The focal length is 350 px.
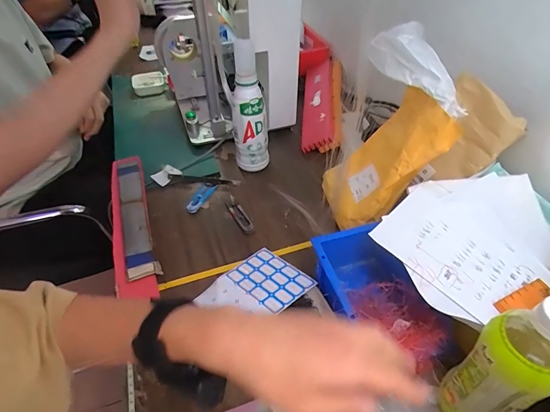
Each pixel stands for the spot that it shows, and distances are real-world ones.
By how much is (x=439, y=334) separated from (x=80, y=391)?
41.51 inches

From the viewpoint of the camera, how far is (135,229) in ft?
1.905

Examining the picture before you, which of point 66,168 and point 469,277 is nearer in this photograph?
point 469,277

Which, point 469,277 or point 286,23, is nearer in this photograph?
point 469,277

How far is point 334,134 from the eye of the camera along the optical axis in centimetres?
79.5

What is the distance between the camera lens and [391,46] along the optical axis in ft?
1.495

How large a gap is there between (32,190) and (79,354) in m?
0.590

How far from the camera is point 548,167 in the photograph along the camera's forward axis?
469mm

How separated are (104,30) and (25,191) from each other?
1.506 feet

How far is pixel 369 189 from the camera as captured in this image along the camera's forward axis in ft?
1.826

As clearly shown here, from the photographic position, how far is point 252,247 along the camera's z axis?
0.582 m

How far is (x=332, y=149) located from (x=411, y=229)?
358 millimetres

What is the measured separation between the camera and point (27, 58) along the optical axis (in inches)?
27.16

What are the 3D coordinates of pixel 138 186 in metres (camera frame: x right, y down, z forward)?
(-0.256, -0.037, 0.652)

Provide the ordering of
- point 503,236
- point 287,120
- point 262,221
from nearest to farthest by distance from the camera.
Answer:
1. point 503,236
2. point 262,221
3. point 287,120

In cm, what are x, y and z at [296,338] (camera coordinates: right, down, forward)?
(1.6, 10.1, 26.5)

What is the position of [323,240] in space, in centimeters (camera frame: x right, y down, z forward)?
(6.8, 4.8, 48.4)

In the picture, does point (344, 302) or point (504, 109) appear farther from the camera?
point (504, 109)

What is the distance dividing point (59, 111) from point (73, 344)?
44.7 centimetres

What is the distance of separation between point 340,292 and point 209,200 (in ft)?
1.104

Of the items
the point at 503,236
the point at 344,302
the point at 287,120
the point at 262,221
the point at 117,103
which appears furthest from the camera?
the point at 117,103

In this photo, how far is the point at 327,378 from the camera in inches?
9.67

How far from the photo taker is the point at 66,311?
0.336 m
